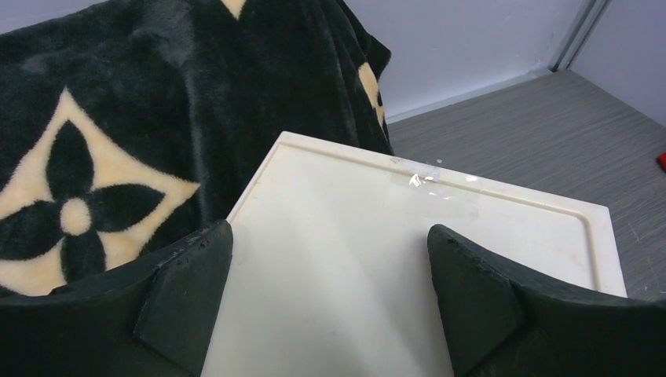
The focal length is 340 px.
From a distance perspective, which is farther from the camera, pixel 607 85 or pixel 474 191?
pixel 607 85

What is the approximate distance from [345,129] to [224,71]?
0.101m

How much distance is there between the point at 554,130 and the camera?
0.514 m

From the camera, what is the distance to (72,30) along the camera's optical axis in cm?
25.7

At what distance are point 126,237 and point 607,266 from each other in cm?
25.8

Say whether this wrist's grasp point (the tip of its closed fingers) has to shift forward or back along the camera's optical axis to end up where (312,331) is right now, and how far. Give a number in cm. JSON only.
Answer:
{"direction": "back", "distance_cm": 2.2}

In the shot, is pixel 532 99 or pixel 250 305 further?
pixel 532 99

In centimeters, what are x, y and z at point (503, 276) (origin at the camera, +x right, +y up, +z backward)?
(4.3, -2.2, -8.6)

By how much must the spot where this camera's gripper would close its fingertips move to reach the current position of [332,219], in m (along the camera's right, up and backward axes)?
(0.002, 0.005, -0.007)

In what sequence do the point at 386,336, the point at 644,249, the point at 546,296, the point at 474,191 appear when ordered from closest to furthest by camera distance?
the point at 546,296
the point at 386,336
the point at 474,191
the point at 644,249

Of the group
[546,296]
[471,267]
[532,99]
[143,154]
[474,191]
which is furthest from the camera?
[532,99]

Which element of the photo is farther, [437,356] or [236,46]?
[236,46]

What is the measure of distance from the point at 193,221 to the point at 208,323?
126mm

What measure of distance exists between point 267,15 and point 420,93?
1.264 feet

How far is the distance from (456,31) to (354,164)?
1.525ft

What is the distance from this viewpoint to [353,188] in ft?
0.543

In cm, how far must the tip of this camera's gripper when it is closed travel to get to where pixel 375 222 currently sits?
2.2

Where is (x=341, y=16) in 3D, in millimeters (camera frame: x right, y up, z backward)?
(8, 168, -327)

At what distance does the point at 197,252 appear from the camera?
111 mm

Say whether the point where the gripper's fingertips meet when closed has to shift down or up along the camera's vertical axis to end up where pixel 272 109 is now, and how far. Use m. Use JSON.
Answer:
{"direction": "up", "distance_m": 0.078}

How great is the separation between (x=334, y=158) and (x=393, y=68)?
40.3 centimetres

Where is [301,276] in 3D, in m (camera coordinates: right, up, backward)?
(-0.013, -0.035, -0.141)

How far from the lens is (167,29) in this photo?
0.253 m

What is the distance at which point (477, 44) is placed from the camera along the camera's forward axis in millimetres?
572

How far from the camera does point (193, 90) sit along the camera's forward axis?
0.777 ft

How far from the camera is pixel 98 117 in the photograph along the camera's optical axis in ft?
0.730

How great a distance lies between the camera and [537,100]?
1.851ft
